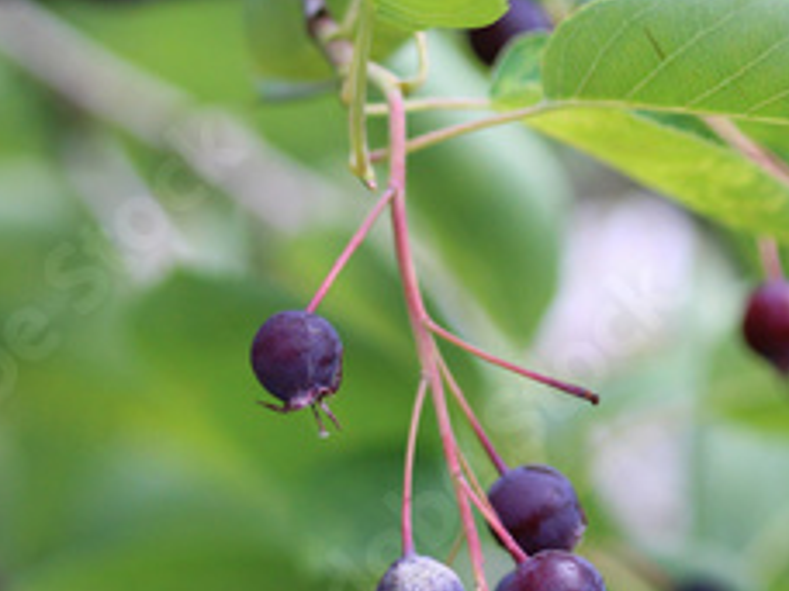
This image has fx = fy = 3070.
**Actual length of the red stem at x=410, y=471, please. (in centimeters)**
1.6 centimeters

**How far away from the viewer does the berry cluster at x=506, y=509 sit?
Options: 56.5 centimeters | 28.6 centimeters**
28.6 centimeters

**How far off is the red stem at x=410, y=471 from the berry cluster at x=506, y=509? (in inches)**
0.4 inches

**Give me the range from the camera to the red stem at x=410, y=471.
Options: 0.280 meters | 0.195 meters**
0.280 meters

